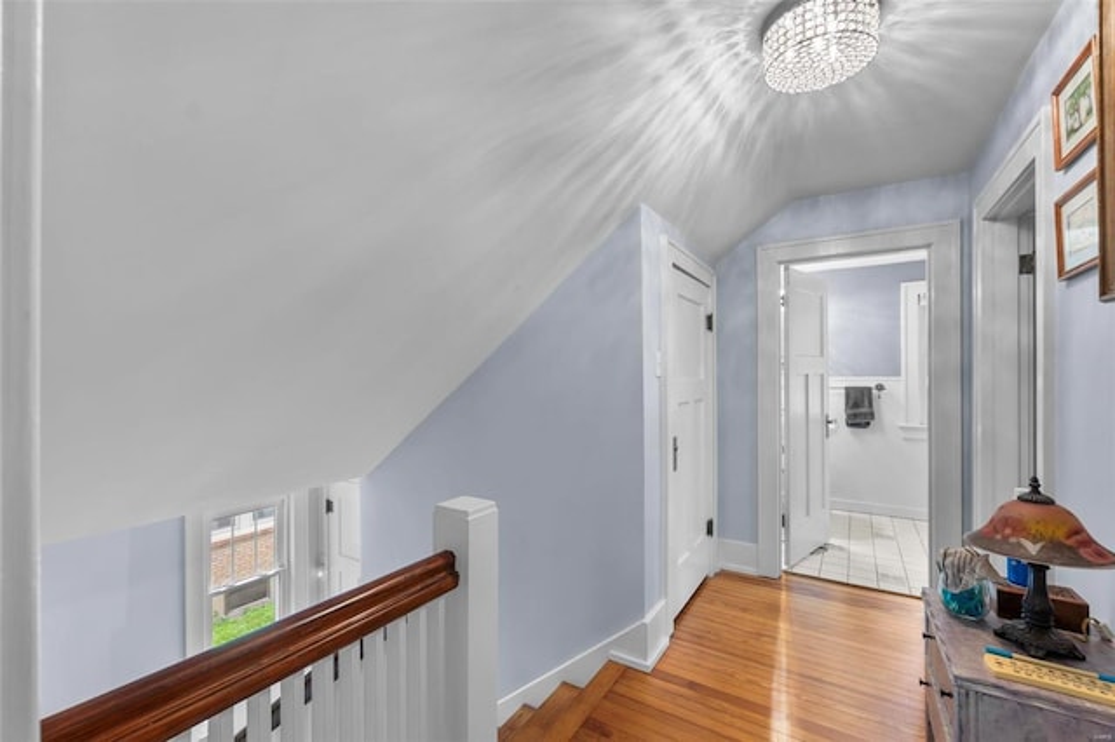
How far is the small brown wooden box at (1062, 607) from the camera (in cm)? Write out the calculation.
Opposite edges: (995, 594), (1089, 614)
True size ≈ 21.9 cm
Size in pixels = √((1089 − 995)² + (614 − 594)²) = 96 px
Focal length ≈ 520 px
Distance from the camera = focal length × true size ÷ size in pixels = 520 × 21.9 ÷ 96 = 118.6 cm
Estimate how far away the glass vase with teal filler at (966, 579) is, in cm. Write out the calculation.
Opposite edges: (970, 547), (970, 620)
True size ≈ 18.0 cm
Size in pixels = 620 − 547 = 73 px
Distance from the camera = focal length × true size ÷ size in pixels = 520 × 18.0 ÷ 73 = 128.2 cm
